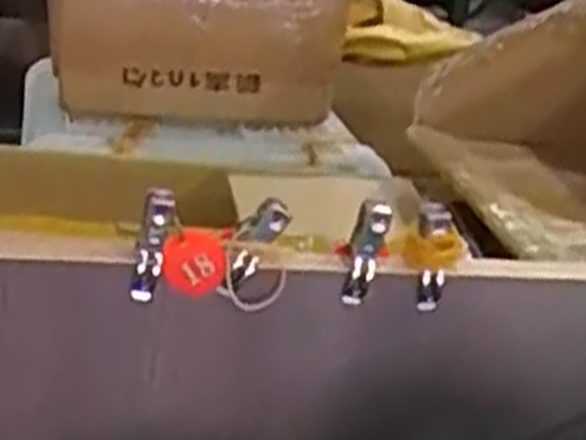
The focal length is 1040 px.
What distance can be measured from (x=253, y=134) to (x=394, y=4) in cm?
108.3

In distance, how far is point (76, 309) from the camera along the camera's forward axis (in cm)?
56.0

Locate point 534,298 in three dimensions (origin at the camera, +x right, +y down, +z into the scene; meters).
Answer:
(0.135, 0.044, 0.601)

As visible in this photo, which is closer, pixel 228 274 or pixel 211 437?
pixel 228 274

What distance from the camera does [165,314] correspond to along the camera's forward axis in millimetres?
559

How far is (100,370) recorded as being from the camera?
58.5 centimetres

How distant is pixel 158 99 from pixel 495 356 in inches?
25.67

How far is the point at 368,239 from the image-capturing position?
562 millimetres

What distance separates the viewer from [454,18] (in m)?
2.511

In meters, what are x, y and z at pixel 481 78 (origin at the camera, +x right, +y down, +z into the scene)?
(0.176, -0.133, 0.991)

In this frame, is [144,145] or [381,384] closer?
[381,384]

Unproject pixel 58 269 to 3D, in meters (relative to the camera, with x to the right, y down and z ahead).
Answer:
(-0.123, 0.026, 0.542)

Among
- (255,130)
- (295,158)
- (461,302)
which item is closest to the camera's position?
(461,302)

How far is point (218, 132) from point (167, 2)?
0.181 meters

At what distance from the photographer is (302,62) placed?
120.3 centimetres

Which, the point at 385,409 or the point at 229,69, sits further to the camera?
the point at 229,69

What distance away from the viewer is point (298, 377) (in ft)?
1.945

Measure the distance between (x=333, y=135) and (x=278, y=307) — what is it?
2.346 ft

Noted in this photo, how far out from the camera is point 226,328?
0.566 metres

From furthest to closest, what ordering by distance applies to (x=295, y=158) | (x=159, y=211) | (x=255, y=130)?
(x=255, y=130)
(x=295, y=158)
(x=159, y=211)

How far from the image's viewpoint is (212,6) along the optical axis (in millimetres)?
1120

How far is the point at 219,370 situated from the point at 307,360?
4.9 cm
